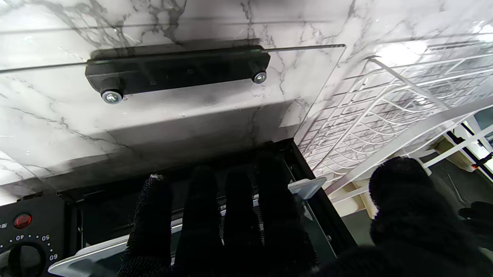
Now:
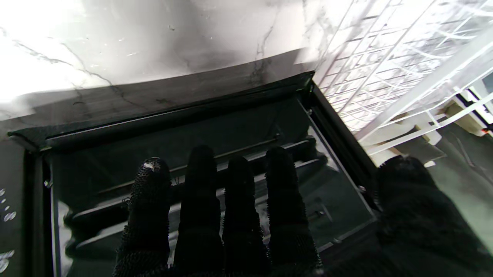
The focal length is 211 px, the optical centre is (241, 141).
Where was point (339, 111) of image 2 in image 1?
[325, 155]
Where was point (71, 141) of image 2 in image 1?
[100, 194]
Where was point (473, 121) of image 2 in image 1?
[463, 157]
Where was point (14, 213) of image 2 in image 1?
[55, 255]
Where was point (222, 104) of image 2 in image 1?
[218, 163]
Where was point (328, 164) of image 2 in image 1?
[305, 213]
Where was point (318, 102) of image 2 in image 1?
[297, 162]
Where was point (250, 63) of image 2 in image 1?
[242, 129]
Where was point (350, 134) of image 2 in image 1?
[321, 191]
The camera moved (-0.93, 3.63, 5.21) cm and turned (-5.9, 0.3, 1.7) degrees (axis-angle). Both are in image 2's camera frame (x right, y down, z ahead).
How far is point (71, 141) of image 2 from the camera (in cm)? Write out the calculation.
Match in image 1: (100, 194)
Lens distortion: small
Without the rotation = (100, 194) rotated by (5.9, -0.3, -1.7) degrees = (103, 176)
Disparity in y = 176 − 141 = 35 px
Pixels from centre = 176 − 141 = 35 px
Depth = (focal length × move down − pixels from centre × move ahead) ÷ disparity = (211 × 3.63 − 35 × 5.21) ÷ 35 = (765.93 − 182.35) ÷ 35 = 583.58 ÷ 35 = 16.7 cm
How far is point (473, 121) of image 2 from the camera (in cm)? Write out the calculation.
Match in image 1: (463, 157)
Lens distortion: too large to triangulate
Depth by eye ≈ 103.2 cm
